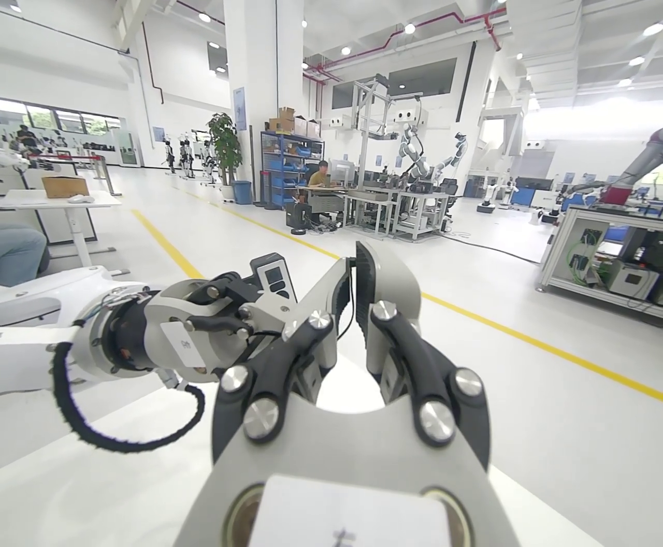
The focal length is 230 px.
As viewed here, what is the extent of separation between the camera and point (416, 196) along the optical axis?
3755 mm

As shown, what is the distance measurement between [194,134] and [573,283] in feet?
28.860

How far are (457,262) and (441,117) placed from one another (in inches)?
185.97

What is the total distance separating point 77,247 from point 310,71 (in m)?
7.283

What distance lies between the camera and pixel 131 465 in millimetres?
326

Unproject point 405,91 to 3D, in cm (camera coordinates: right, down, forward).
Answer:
(149.8, -458.7, 640.6)

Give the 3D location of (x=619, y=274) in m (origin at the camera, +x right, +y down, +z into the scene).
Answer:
(2.600, 0.182, 2.231)

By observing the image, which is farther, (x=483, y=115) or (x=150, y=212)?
(x=483, y=115)

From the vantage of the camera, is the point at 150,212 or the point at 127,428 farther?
the point at 150,212

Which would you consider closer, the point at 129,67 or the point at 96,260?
the point at 96,260

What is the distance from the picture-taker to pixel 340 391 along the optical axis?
1.574 ft

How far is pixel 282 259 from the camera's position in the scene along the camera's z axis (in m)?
0.250

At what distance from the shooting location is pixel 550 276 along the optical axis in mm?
2533

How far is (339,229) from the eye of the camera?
14.015 ft

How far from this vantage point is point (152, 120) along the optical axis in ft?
20.957

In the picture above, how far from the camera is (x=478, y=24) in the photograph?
488.9 centimetres

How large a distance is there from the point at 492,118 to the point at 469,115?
628 mm

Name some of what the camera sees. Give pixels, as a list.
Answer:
- black zip tie (352, 314)
